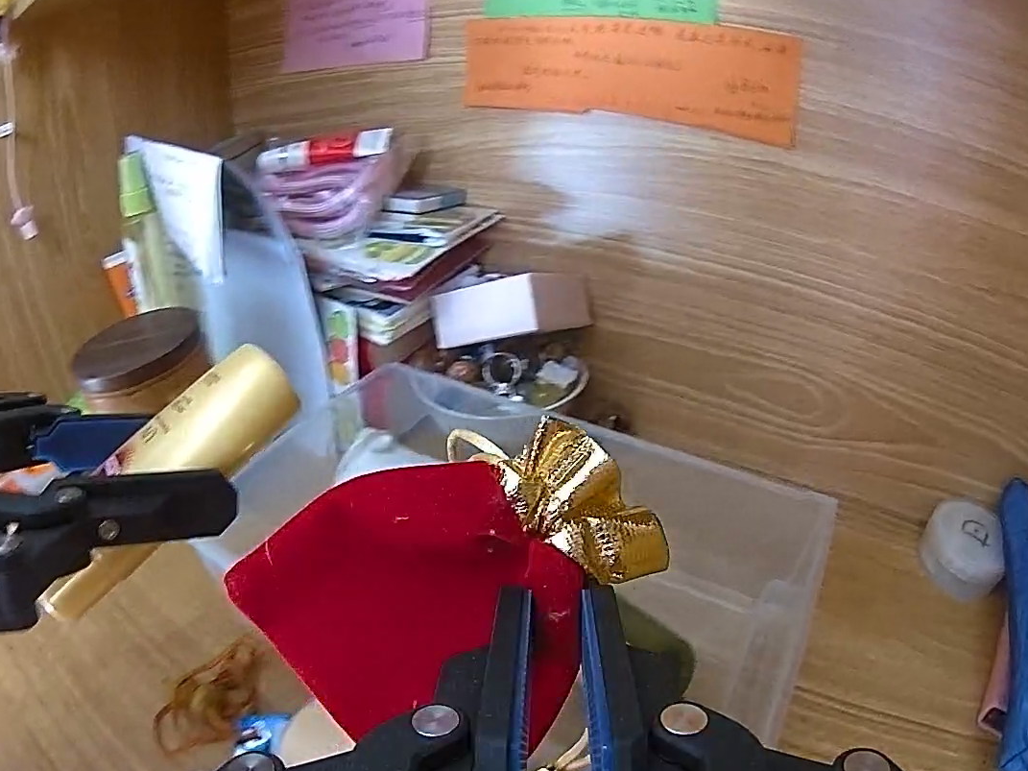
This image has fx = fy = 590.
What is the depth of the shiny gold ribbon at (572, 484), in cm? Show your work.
True span ≈ 2.3 cm
Edge pixels: (529, 531), (604, 450)
Apparent span = sqrt((604 - 529)^2 + (531 - 450)^2) = 110 px
Depth = focal length * true span / apparent span = 590 * 2.3 / 110 = 12.3 cm
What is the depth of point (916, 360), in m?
0.294
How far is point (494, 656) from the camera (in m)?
0.092
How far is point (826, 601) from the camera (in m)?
0.296
